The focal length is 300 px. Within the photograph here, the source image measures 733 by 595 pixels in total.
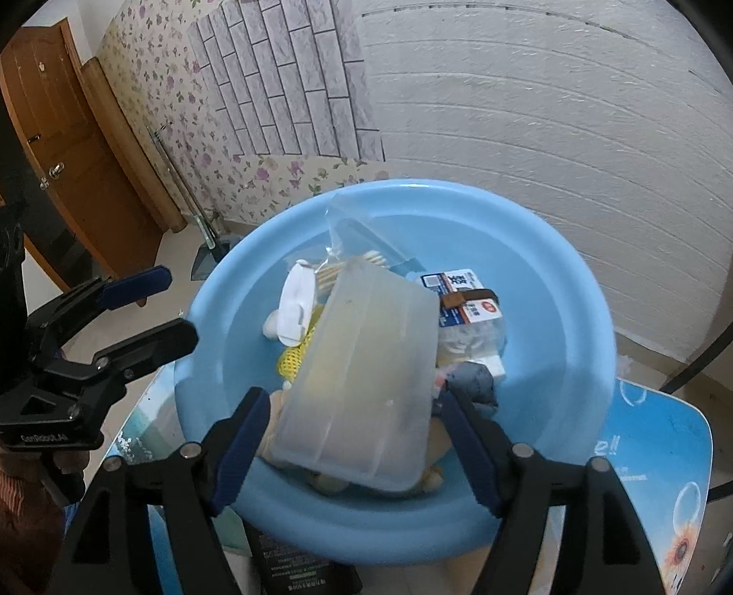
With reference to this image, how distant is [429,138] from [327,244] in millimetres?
515

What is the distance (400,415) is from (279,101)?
900 millimetres

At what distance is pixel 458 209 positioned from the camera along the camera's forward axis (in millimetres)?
217

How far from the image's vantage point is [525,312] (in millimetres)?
183

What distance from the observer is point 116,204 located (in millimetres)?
1229

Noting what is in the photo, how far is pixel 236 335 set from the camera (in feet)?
0.628

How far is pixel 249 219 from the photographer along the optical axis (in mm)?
1308

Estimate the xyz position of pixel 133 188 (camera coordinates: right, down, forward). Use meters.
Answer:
(-1.574, -0.779, 1.441)

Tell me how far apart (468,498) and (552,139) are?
627 millimetres

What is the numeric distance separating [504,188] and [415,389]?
2.068 feet

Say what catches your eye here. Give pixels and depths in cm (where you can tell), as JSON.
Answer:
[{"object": "translucent plastic box", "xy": [360, 378], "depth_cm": 11.9}, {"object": "light-blue basin", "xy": [552, 286], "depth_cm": 16.1}, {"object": "wooden door", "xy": [73, 171]}, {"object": "blue-labelled packet", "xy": [453, 316], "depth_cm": 17.9}]

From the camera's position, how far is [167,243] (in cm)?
161.9

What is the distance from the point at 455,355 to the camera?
178 mm

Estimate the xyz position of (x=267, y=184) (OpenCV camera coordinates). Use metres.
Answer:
(-0.377, -0.443, 1.032)

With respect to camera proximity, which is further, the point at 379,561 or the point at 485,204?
the point at 485,204

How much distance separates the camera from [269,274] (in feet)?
0.735

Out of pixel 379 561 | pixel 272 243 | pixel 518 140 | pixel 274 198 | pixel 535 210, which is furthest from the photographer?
pixel 274 198

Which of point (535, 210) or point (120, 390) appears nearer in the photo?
point (120, 390)
